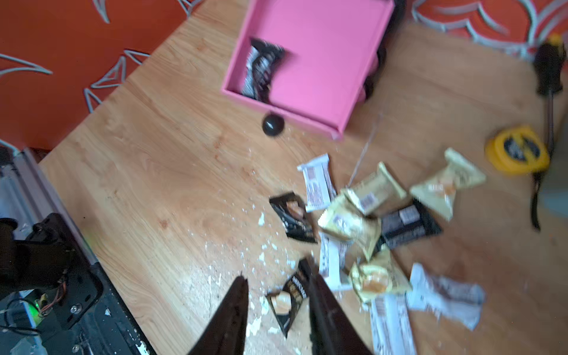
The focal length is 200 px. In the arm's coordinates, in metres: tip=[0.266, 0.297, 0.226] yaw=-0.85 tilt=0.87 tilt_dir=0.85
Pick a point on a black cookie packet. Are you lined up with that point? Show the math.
Black cookie packet: at (296, 284)
Going straight down, the gripper lands at: (301, 270)
Gap right in the image ~ -0.006 m
Gap up in the image ~ -0.015 m
Image right, in the arm's axes = (cos(yaw), sin(yaw)) = (cos(-0.85), sin(-0.85)) = (0.660, -0.751)
Image up, in the arm's axes = (-sin(yaw), cos(yaw)) = (0.751, 0.660)
Move = gap right * image right + gap up * image up = -0.006 * (0.660, -0.751) + (-0.015) * (0.751, 0.660) = (-0.015, -0.005) m
New position = tip + move = (0.266, 0.297) + (-0.015, -0.005) = (0.251, 0.292) m
Distance to move = sqrt((-0.015)**2 + (-0.005)**2) = 0.016 m
Lined up (within 0.02 m)? 0.016 < 0.02, so yes
